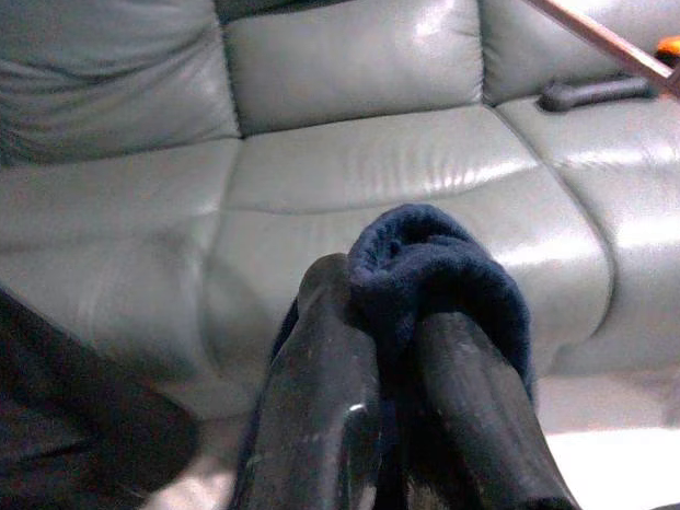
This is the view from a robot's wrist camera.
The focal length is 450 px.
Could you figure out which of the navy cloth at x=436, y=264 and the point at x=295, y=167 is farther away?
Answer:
the point at x=295, y=167
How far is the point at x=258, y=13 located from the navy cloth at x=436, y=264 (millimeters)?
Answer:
958mm
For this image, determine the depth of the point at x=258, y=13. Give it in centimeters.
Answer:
88cm
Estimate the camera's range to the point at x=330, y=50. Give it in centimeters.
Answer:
87cm
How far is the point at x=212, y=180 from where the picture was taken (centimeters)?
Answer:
78cm
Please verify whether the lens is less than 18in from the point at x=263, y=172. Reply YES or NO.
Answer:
NO
